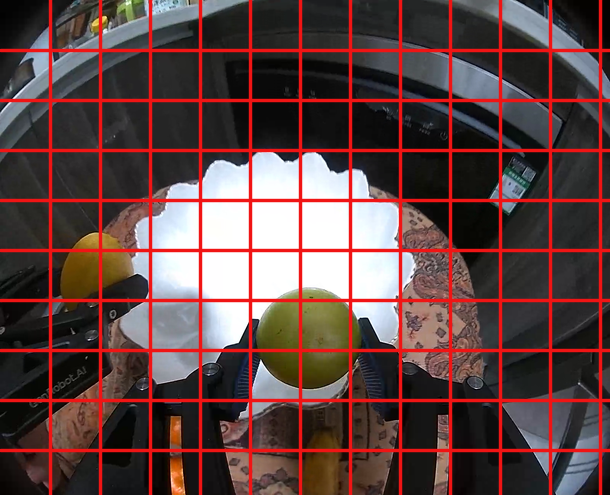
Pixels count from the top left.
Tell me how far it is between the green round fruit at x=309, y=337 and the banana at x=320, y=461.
13.8 cm

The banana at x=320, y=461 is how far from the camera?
13.6 cm

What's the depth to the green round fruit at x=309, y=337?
8.7 cm

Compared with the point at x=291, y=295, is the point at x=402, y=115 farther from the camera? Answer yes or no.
Yes

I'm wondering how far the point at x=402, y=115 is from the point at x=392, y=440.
38.8 cm

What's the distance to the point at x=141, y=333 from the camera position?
16.4 cm

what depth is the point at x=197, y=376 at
6.9 cm

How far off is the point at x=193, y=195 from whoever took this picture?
26.0 cm

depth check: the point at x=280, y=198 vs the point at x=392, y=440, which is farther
The point at x=280, y=198

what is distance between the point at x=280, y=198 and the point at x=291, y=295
20.7 cm

